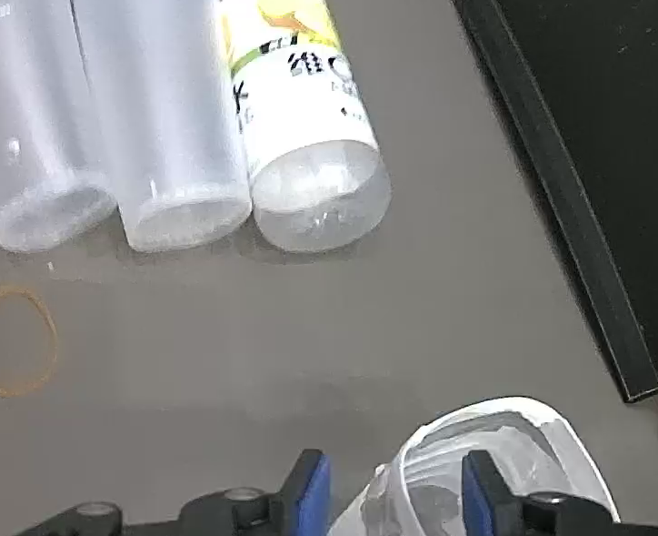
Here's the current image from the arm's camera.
Does the gap between the lens and the yellow-labelled bottle exceed 370 mm? Yes or no?
no
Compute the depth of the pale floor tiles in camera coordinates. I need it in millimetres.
pale floor tiles not found
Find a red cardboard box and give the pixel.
not in this picture
